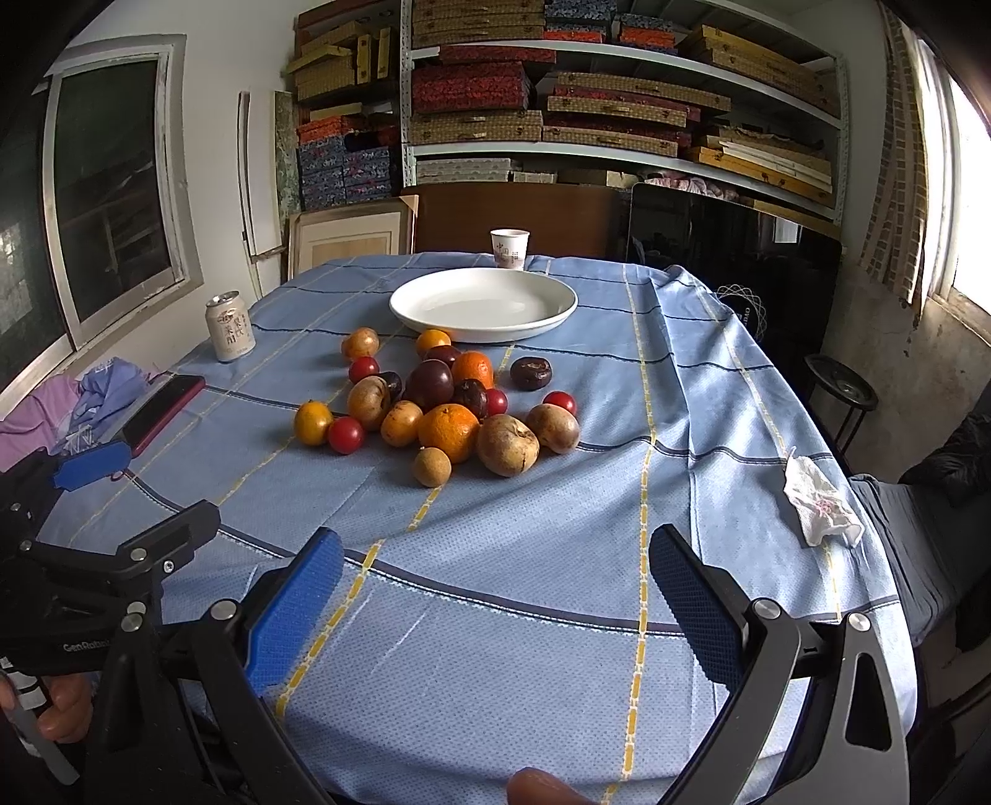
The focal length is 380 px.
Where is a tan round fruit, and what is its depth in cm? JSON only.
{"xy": [507, 448], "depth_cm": 26.8}
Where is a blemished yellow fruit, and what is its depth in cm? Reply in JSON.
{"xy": [311, 420], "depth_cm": 29.5}
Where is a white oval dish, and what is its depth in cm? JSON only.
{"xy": [480, 306], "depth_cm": 55.0}
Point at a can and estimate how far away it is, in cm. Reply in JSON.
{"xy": [228, 322], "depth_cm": 41.6}
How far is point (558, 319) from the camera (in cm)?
44.1
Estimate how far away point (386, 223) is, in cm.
140.1
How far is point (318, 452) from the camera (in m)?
0.30
